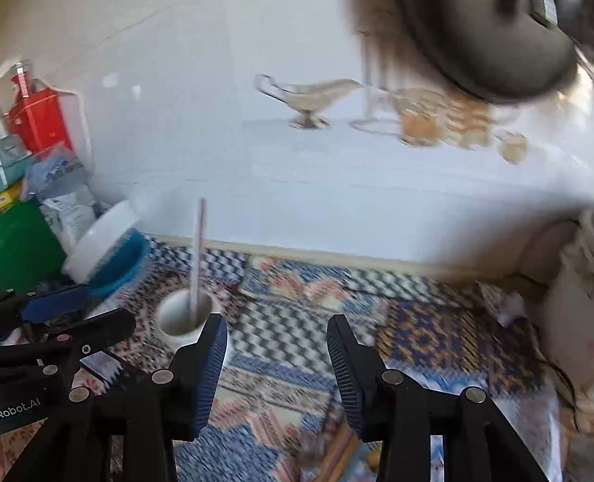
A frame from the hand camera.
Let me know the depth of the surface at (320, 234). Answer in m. 0.462 meters, roughly.
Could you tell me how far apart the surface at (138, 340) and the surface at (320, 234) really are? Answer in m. roughly 0.346 meters
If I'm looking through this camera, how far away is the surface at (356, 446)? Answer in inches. Maybe 10.3 inches.
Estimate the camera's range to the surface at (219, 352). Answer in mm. Somewhere near 101 millimeters.
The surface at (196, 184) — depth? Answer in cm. Its depth is about 46.2 centimeters.
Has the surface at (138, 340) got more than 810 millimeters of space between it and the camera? No
